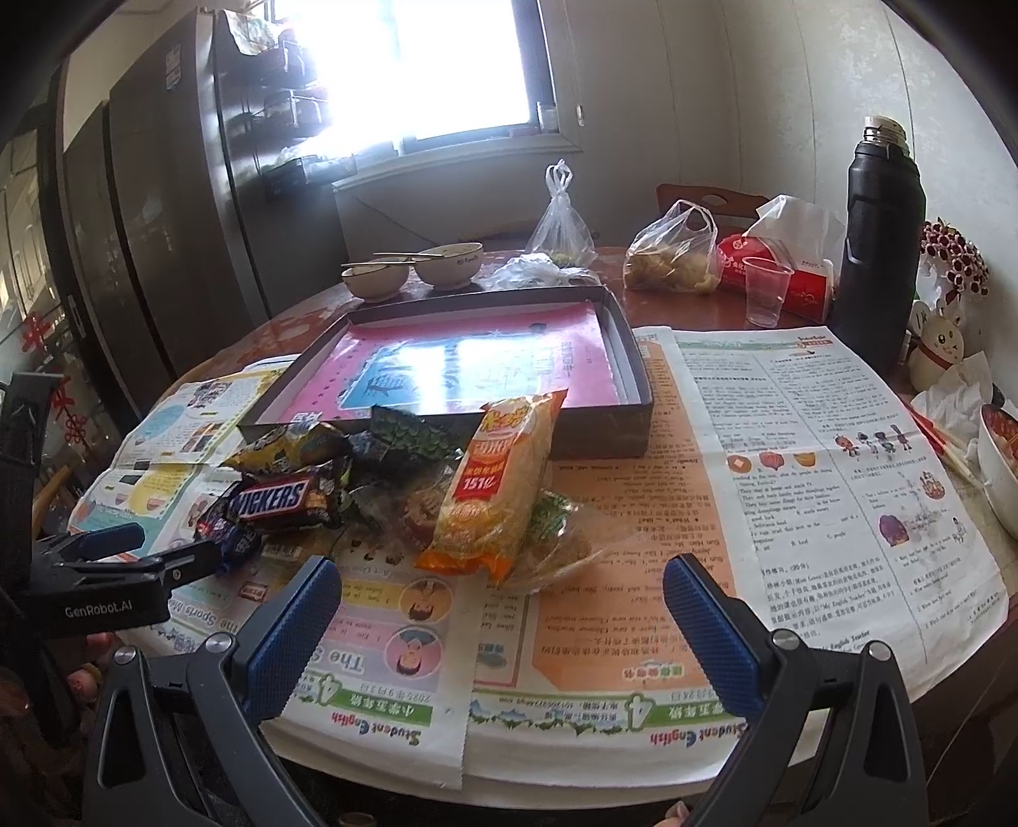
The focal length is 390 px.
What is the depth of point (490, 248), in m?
1.299
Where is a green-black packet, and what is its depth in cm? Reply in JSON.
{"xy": [406, 431], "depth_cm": 19.9}
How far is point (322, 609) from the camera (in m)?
0.094
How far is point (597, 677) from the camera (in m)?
0.138
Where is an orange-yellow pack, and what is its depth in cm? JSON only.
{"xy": [497, 497], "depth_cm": 15.4}
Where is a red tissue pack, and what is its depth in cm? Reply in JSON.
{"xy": [801, 282], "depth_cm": 36.5}
